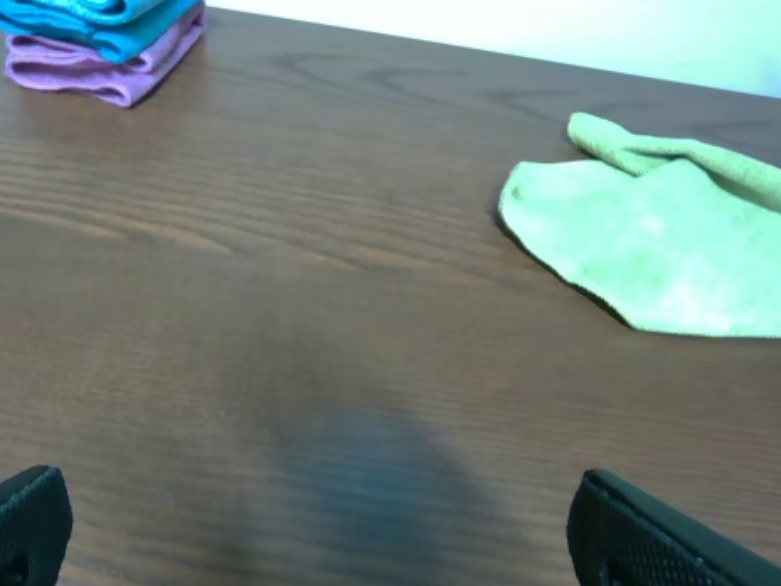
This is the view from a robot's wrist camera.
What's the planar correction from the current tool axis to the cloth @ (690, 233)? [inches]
9.9 right / 1.7 down
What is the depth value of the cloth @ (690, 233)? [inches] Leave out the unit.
14.2
